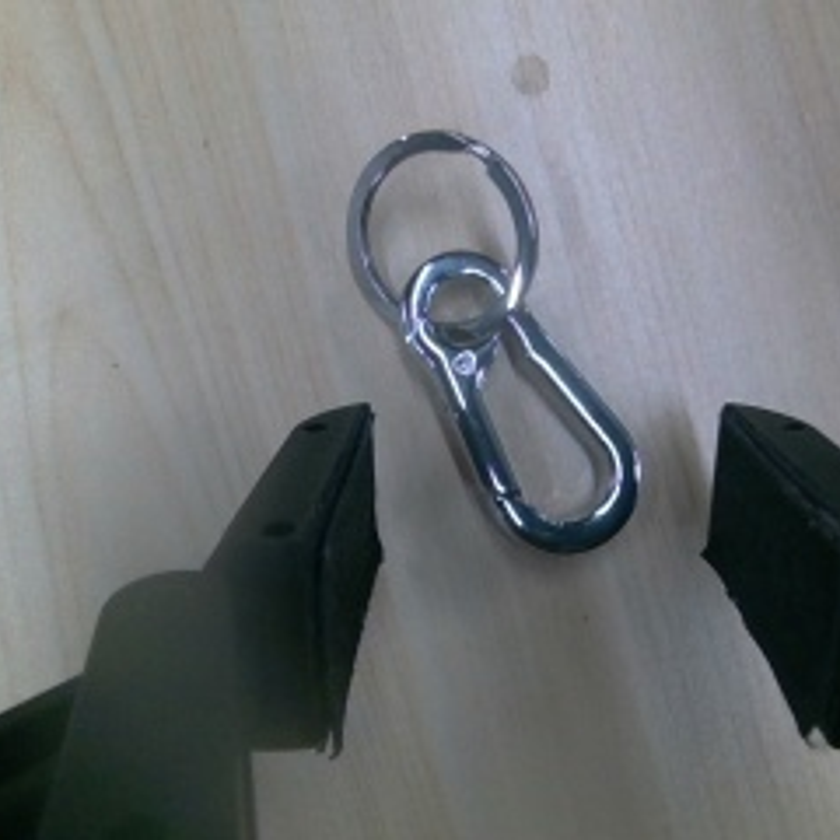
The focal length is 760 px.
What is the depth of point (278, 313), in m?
0.12
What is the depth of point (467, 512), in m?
0.12
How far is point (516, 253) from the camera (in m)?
0.12
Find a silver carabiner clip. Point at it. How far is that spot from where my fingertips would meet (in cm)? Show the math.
Where the fingertips would meet: pixel (538, 463), depth ~ 11.2 cm
Silver carabiner clip: pixel (456, 348), depth ~ 11.6 cm
Forward = object depth - fingertip depth = 11.6 - 11.2 = 0.4 cm
Right of the fingertips ~ -1.2 cm
Down from the fingertips ~ -1.7 cm
Distance = sqrt(forward**2 + right**2 + down**2) = sqrt(0.4**2 + (-1.2)**2 + (-1.7)**2) = 2.1 cm
